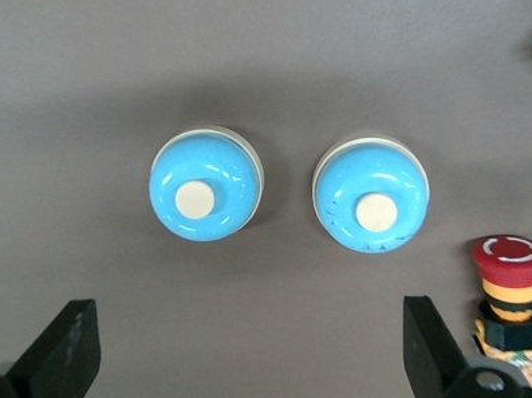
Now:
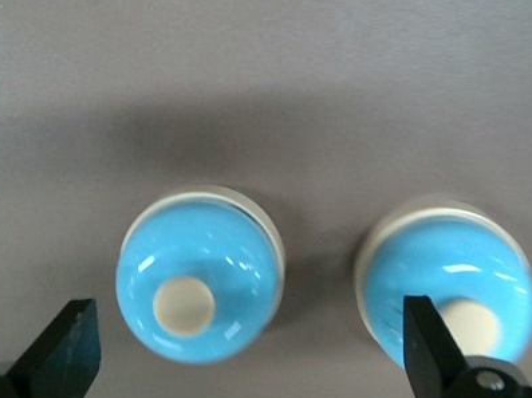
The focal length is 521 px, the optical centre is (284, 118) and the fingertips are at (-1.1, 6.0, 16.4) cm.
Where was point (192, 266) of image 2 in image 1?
[200, 176]
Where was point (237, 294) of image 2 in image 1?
[230, 193]
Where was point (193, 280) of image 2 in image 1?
[201, 184]
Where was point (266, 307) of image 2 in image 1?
[249, 203]
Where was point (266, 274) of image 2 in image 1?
[249, 181]
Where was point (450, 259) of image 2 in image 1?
[371, 170]
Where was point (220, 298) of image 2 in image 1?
[218, 196]
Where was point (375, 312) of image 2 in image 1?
[322, 206]
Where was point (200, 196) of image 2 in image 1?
[204, 131]
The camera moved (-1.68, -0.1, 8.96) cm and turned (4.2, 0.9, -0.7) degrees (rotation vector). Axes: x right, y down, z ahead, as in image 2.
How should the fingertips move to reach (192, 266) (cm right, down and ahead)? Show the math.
Match in image 1: (200, 176)
Lens distortion: small
With the camera's turn undone = (200, 176) rotated by (-4.2, -0.9, 0.7) degrees = (190, 214)
Disparity in y = 214 - 266 = -52 px
Pixels from centre = 214 - 118 = 96 px
Depth = (focal length * move down - pixels from centre * move ahead) / disparity = (521 * (-0.1) - 96 * 8.96) / (-52) = (-52.1 - 860.16) / (-52) = -912.26 / (-52) = 17.5 cm
Right of the camera = (x - centre x) * depth / focal length = (192 - 284) * 17.5 / 521 = -3.1 cm
Down from the camera = (y - centre y) * depth / focal length = (266 - 118) * 17.5 / 521 = 5.0 cm
Offset = (right, down, depth) - fingertips = (-3.1, 5.0, 17.5) - (-1.1, 6.0, 16.4) = (-2.0, -1.0, 1.1) cm
Would closing now pinch that exact spot? maybe
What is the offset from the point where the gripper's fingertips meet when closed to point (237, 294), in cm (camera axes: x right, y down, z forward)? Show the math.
Match in image 1: (230, 193)
Lens distortion: small
With the camera's turn undone = (230, 193) rotated by (-4.2, -0.9, 0.7) degrees = (220, 232)
Disparity in y = 232 - 294 = -62 px
Pixels from centre = 232 - 118 = 114 px
Depth = (focal length * move down - pixels from centre * move ahead) / disparity = (521 * (-0.1) - 114 * 8.96) / (-62) = (-52.1 - 1021.44) / (-62) = -1073.54 / (-62) = 17.3 cm
Right of the camera = (x - centre x) * depth / focal length = (237 - 284) * 17.3 / 521 = -1.6 cm
Down from the camera = (y - centre y) * depth / focal length = (294 - 118) * 17.3 / 521 = 5.8 cm
Offset = (right, down, depth) - fingertips = (-1.6, 5.8, 17.3) - (-1.1, 6.0, 16.4) = (-0.5, -0.2, 0.9) cm
Would closing now pinch that exact spot? maybe
